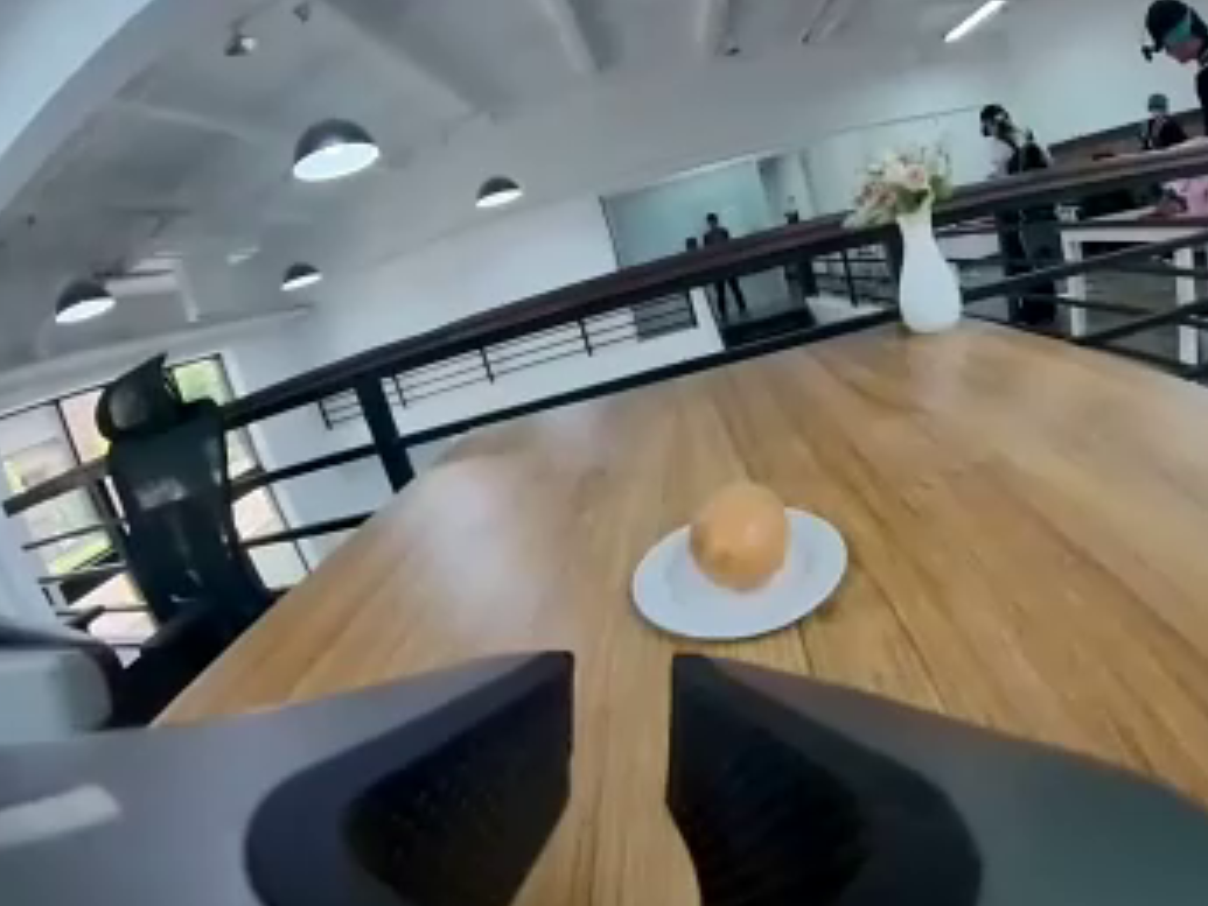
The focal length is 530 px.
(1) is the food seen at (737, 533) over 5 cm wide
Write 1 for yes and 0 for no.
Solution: 1
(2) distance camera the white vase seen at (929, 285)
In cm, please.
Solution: about 78.9 cm
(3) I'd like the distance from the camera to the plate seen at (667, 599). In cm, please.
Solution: about 35.1 cm
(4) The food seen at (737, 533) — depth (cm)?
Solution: about 33.1 cm
